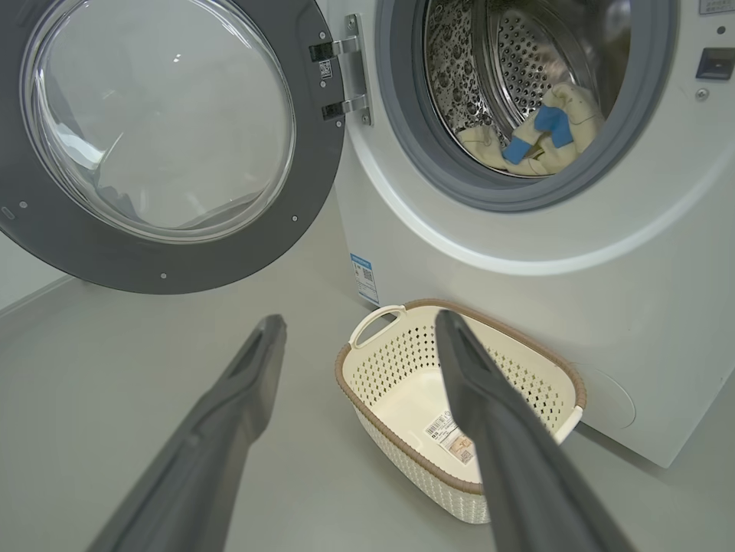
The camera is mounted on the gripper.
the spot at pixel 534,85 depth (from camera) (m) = 0.569
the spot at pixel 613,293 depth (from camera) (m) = 0.379
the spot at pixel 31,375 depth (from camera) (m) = 0.802
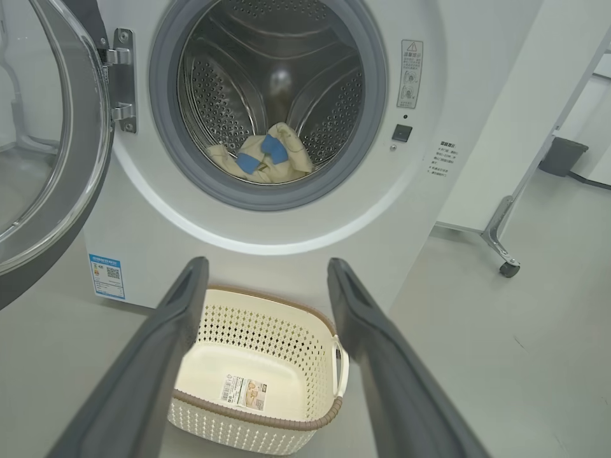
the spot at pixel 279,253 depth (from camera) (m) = 0.522
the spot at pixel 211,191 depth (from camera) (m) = 0.480
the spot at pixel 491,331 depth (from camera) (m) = 0.869
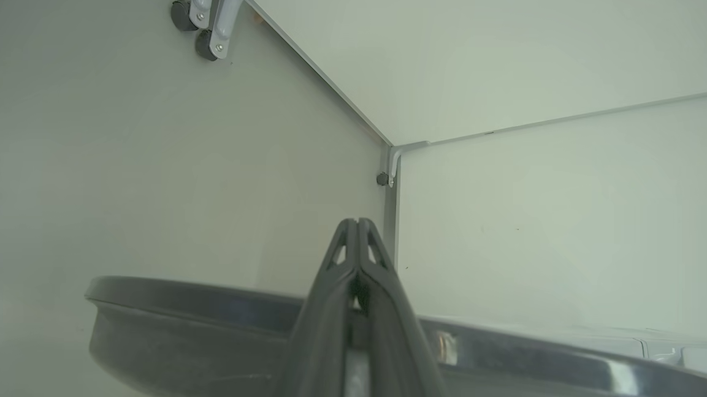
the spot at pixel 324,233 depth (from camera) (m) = 0.930
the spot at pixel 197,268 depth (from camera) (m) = 0.588
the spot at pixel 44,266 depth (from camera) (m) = 0.400
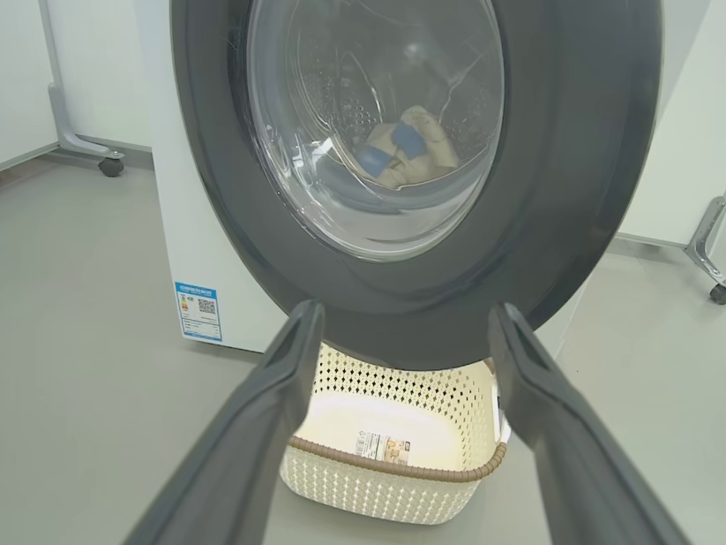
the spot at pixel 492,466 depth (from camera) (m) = 0.426
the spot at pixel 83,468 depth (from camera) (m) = 0.560
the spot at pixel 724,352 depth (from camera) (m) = 0.854
